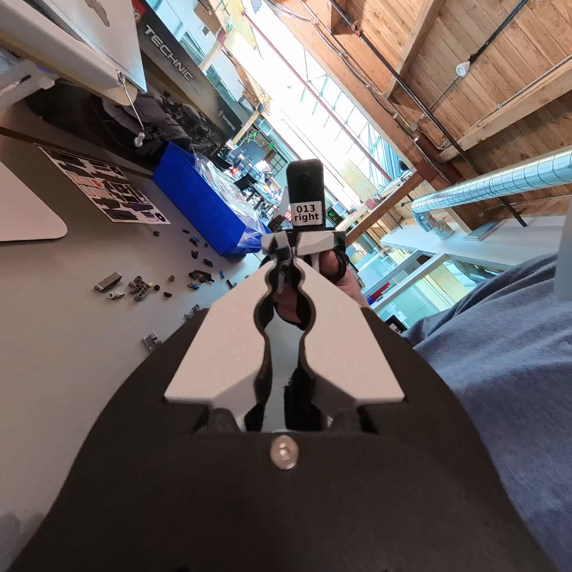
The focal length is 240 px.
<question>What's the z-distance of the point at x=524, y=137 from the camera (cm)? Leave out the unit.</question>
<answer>265</answer>
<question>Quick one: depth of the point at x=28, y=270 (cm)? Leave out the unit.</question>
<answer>23</answer>
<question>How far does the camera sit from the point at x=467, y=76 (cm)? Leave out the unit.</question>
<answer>265</answer>
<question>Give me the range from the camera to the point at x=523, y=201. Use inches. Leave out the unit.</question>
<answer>130</answer>
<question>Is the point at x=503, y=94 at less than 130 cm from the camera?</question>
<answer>Nope</answer>
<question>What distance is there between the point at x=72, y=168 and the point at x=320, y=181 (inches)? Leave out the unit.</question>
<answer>16</answer>
